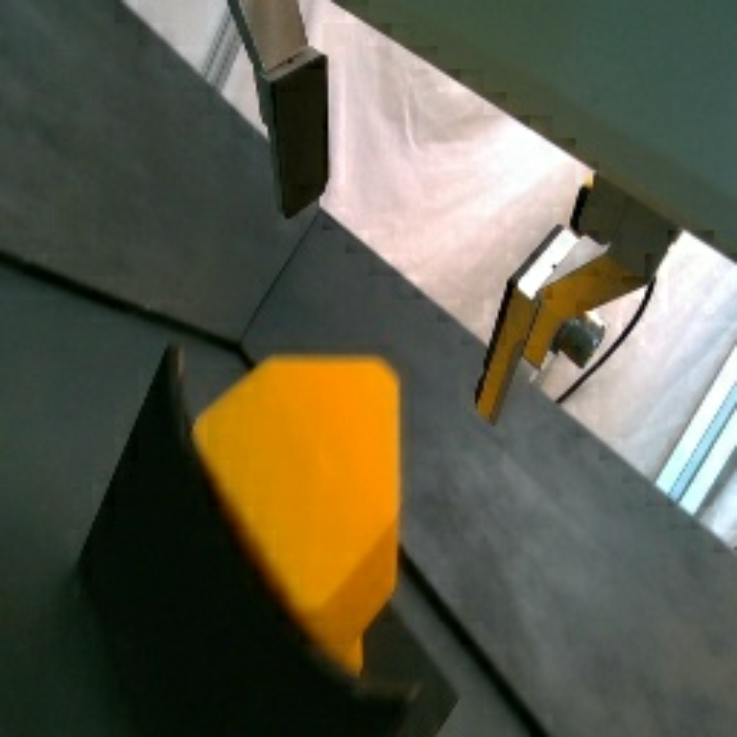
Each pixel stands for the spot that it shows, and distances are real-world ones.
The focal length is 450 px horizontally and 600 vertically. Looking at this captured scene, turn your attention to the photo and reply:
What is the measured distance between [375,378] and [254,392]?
40 millimetres

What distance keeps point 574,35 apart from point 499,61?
0.036 feet

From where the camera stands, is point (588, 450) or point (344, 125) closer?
point (588, 450)

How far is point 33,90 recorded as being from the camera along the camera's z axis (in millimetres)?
319

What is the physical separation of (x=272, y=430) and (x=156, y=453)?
1.77 inches

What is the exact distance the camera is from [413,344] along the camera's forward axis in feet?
1.54

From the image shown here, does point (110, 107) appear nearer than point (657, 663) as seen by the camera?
No

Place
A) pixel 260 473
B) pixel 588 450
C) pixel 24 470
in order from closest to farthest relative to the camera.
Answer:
pixel 260 473 < pixel 24 470 < pixel 588 450

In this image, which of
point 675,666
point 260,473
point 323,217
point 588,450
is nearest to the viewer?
point 260,473

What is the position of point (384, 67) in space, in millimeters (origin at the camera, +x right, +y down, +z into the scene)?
(41, -383, 752)

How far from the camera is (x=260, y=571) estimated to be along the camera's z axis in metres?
0.12

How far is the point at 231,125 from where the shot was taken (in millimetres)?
483

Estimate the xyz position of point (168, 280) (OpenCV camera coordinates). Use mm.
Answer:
(-171, -61, 400)

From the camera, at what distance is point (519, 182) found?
2.021 feet

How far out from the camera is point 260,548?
0.12 m

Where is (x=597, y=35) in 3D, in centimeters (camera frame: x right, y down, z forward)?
(3.3, -3.5, 6.2)

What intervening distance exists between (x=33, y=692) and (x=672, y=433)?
1.752 ft

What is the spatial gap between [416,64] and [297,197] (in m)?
0.67

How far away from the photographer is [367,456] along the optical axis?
0.443ft

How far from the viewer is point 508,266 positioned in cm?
59.9

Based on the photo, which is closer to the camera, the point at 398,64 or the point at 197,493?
the point at 197,493

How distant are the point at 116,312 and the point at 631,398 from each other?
510 mm

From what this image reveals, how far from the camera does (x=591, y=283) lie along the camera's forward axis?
96 millimetres
